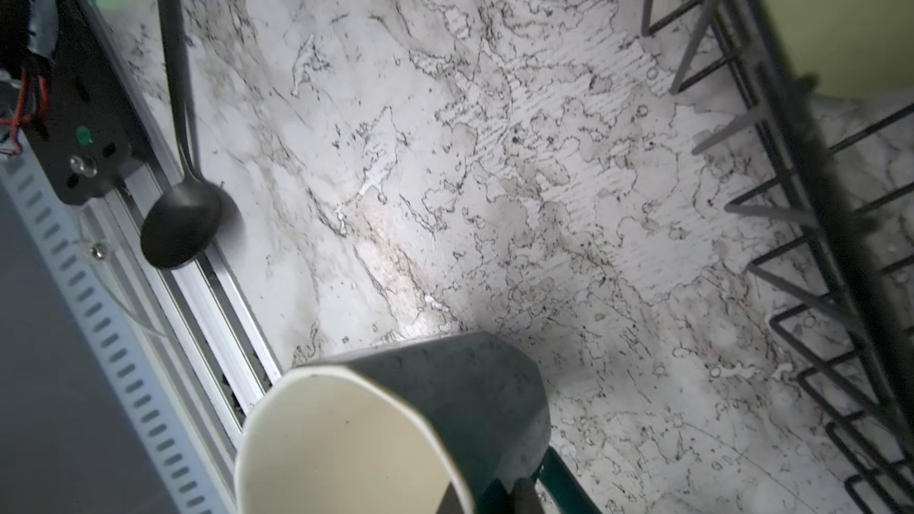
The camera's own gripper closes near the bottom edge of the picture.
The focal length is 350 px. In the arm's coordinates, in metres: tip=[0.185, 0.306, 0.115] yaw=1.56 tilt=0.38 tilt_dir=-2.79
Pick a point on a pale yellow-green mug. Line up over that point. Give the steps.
Pale yellow-green mug: pixel (890, 35)
Where the gripper would land: (491, 504)
Gap right in the picture: about 0.115 m
Gap up in the picture: about 0.125 m
Picture right, in the arm's axes = (cos(yaw), sin(yaw)) = (cos(1.56), sin(1.56)) = (0.011, 1.000)
Picture up, in the arm's axes = (-sin(yaw), cos(yaw)) = (-1.000, 0.011)
Move = gap right * picture right + gap up * picture up = 0.115 * (0.011, 1.000) + 0.125 * (-1.000, 0.011) = (-0.124, 0.116) m
New position = tip + move = (0.185, 0.306) + (-0.124, 0.116) = (0.061, 0.422) m
Distance to move = sqrt((-0.124)^2 + 0.116^2) = 0.170 m
Lined up already (within 0.02 m)? 0.170 >= 0.02, so no
